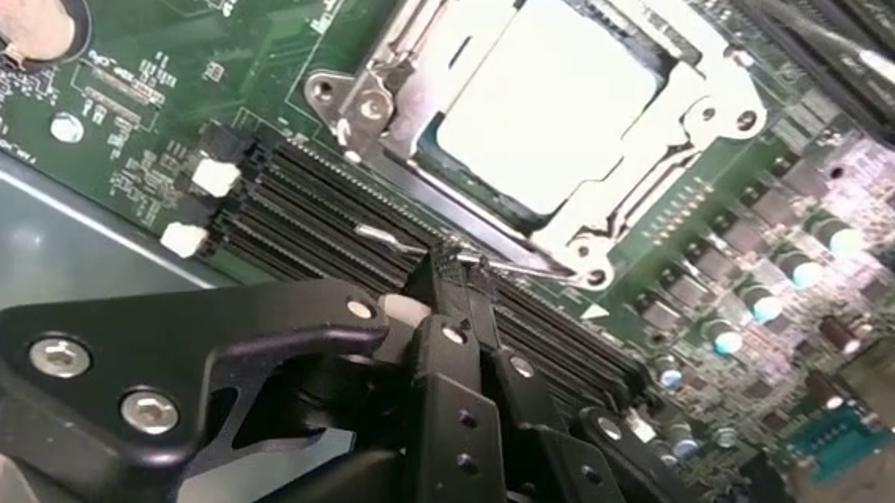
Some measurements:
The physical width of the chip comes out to forty-two millimetres.
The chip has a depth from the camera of one hundred fifty-one millimetres.
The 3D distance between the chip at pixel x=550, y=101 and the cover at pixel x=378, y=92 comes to forty-two millimetres.
